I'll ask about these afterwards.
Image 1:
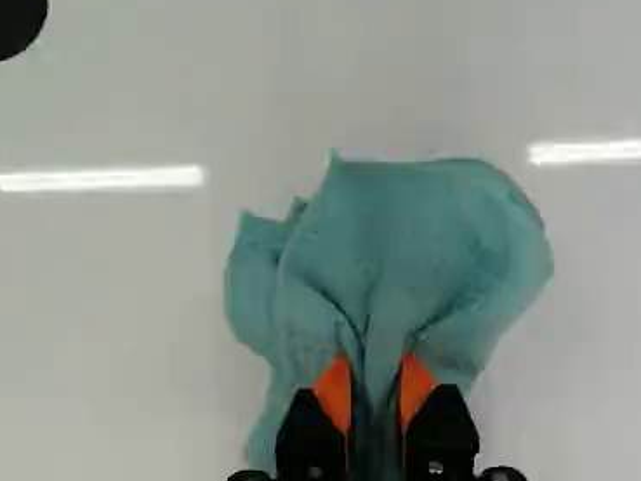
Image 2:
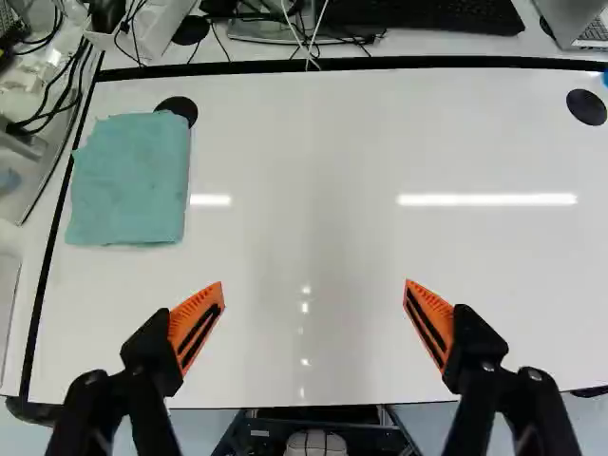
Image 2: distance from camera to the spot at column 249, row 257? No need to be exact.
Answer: 15 inches.
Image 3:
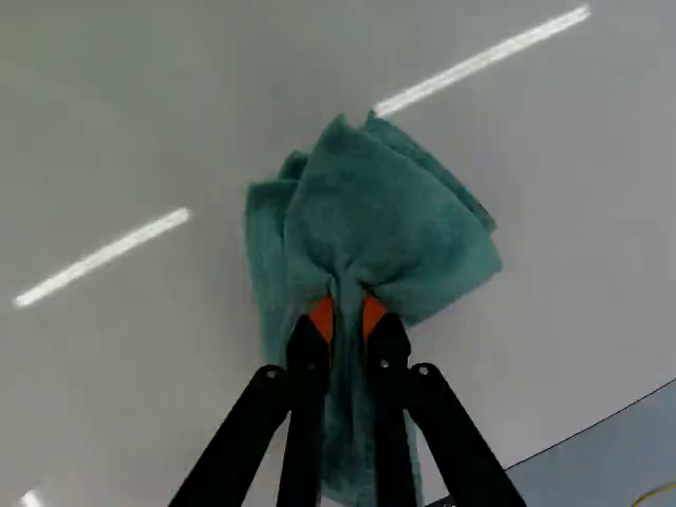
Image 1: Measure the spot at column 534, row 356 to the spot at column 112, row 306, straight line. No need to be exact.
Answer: 13 inches.
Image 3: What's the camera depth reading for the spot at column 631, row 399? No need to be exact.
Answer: 9 inches.
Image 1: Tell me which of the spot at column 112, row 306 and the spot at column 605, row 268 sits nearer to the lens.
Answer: The spot at column 605, row 268.
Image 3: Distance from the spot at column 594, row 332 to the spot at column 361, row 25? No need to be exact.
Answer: 13 inches.
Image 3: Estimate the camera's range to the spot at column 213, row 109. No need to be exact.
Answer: 8 inches.
